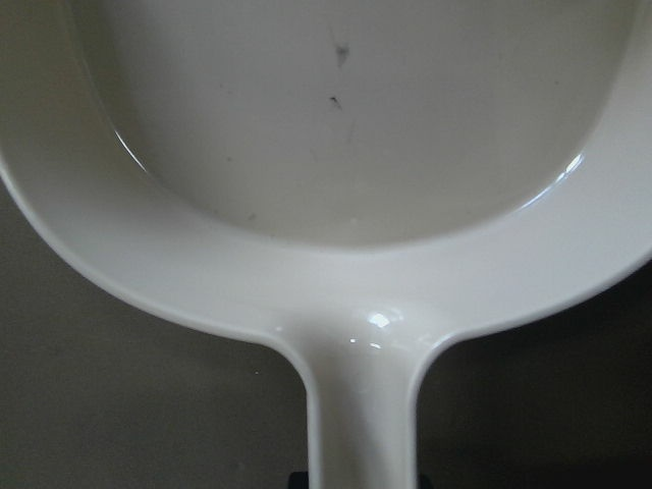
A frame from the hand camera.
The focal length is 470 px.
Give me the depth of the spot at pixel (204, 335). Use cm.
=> approximately 19.0 centimeters
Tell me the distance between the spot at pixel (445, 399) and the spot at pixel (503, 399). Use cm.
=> approximately 2.3 centimeters
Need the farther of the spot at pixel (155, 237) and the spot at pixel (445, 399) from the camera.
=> the spot at pixel (445, 399)
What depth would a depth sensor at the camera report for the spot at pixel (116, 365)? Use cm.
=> approximately 19.3 centimeters
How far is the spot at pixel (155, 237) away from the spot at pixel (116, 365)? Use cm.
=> approximately 6.4 centimeters
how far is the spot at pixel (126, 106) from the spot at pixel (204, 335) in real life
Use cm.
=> approximately 9.2 centimeters
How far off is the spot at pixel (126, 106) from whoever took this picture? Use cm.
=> approximately 17.4 centimeters
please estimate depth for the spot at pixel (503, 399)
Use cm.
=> approximately 19.1 centimeters
